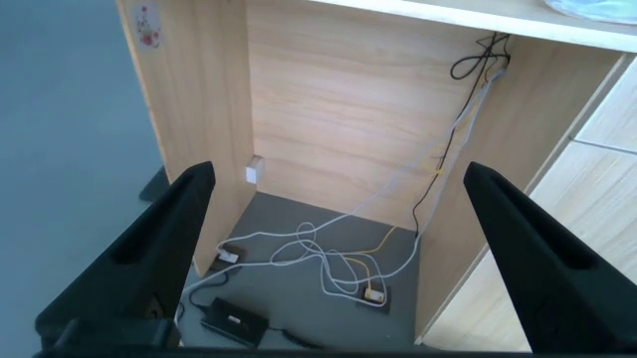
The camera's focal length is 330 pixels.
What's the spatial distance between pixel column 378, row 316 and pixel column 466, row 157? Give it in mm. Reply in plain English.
Straight-line distance, pixel column 378, row 316 to pixel column 466, row 157: 607 millimeters.
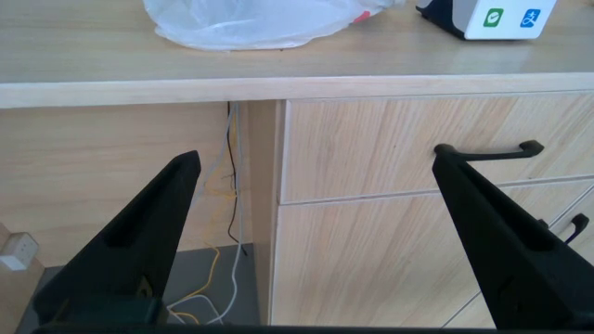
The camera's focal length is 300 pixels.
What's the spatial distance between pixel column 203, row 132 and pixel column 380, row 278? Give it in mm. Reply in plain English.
Straight-line distance, pixel column 203, row 132 to pixel column 380, row 278: 576 millimeters.
